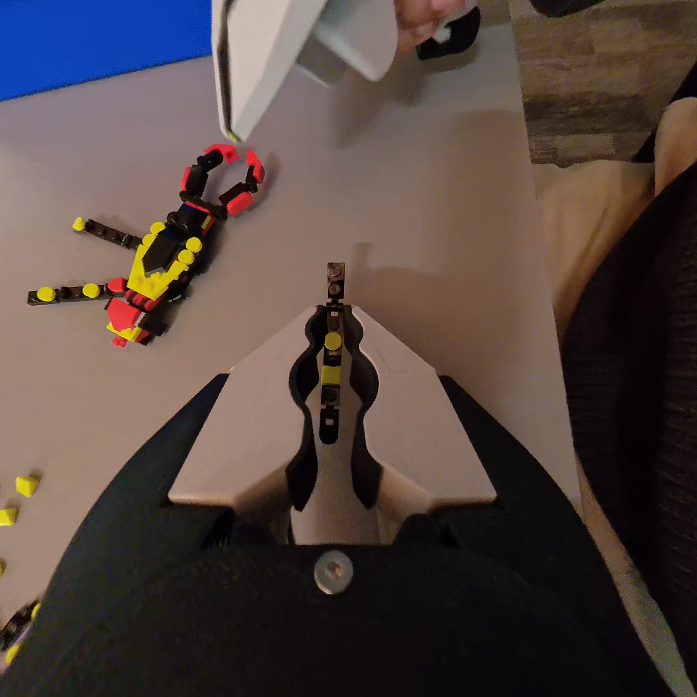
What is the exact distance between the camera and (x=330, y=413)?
0.438 feet

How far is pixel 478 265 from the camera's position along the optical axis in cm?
18.2

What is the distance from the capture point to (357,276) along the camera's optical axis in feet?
0.61

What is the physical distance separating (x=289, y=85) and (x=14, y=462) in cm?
28.0

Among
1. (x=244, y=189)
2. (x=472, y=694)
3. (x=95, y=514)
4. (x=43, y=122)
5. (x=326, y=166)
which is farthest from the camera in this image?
(x=43, y=122)

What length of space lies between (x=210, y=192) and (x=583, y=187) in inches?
10.45

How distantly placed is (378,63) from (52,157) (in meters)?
0.23

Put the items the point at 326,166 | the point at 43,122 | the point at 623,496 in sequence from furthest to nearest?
the point at 43,122 → the point at 326,166 → the point at 623,496

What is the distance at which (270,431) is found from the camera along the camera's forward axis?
7.8cm

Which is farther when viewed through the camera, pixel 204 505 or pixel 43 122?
pixel 43 122

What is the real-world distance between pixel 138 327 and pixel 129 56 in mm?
202

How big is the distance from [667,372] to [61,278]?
12.34 inches

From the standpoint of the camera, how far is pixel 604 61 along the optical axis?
42.07 inches

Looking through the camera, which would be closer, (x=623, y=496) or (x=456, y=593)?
(x=456, y=593)

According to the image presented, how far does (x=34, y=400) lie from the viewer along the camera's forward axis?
7.02 inches

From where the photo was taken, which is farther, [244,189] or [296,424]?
[244,189]

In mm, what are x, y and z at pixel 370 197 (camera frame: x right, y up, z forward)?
(12, 90, 196)

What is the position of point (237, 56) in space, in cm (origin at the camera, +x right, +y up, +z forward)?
(-3.4, 8.8, 9.8)

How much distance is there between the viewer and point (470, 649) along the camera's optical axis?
43 millimetres

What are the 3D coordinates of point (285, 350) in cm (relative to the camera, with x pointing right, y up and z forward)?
(-2.1, -0.1, 10.7)

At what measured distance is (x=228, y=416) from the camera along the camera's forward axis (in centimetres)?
8.2

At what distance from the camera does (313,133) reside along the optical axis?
20.9 centimetres

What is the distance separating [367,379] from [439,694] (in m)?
0.07
